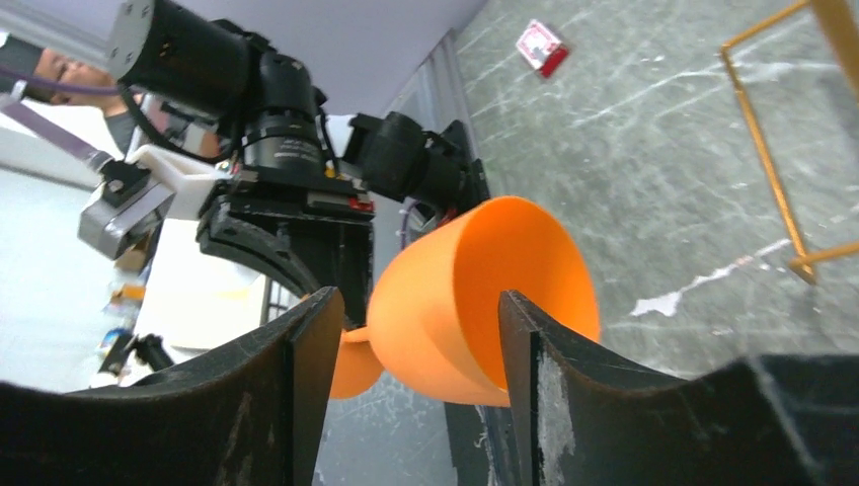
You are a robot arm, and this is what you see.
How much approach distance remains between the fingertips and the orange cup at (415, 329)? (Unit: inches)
0.2 inches

